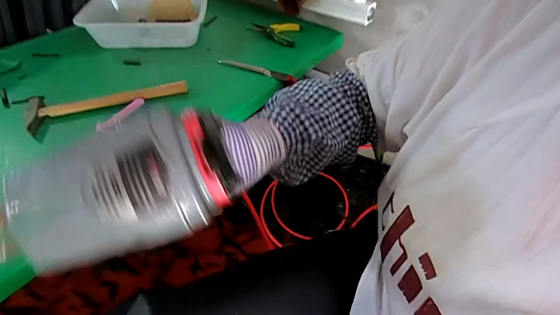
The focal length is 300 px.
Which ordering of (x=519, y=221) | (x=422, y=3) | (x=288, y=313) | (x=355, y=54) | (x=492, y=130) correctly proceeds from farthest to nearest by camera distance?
1. (x=355, y=54)
2. (x=422, y=3)
3. (x=288, y=313)
4. (x=492, y=130)
5. (x=519, y=221)

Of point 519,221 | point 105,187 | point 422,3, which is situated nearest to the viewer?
point 105,187

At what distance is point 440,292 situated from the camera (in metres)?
0.211

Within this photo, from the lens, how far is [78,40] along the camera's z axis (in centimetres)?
67.4

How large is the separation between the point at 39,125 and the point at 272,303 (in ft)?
1.569

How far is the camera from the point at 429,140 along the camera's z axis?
25.9 centimetres

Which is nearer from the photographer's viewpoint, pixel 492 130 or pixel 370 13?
pixel 492 130

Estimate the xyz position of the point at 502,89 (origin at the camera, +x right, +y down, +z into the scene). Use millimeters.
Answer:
(150, -46, 202)

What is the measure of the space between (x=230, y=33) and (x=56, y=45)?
389 millimetres

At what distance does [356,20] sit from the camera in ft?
2.480

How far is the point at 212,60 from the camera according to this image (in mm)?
723

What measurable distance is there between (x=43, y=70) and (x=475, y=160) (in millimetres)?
792

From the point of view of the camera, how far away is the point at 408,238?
250mm

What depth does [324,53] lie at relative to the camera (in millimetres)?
763

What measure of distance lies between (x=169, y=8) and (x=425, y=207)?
31.87 inches

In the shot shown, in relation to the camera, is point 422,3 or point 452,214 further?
point 422,3

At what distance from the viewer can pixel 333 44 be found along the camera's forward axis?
79.0cm

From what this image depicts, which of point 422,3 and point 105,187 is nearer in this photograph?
point 105,187

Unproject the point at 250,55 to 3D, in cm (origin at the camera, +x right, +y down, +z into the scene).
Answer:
(-7.3, -25.6, 74.7)

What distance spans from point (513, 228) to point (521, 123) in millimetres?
66

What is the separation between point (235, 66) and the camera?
2.183 ft

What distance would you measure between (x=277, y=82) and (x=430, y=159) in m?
0.435

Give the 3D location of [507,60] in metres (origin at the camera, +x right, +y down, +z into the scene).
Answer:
(0.152, -0.065, 0.199)
